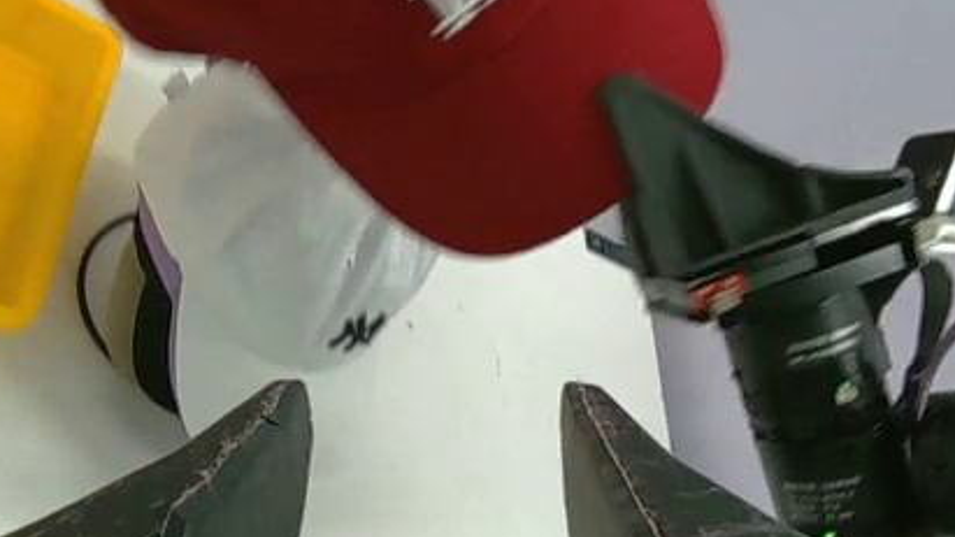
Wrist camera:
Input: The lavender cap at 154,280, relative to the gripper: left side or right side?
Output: left
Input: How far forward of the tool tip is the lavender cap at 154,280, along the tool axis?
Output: around 27.1 centimetres
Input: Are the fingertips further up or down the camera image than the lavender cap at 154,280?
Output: down
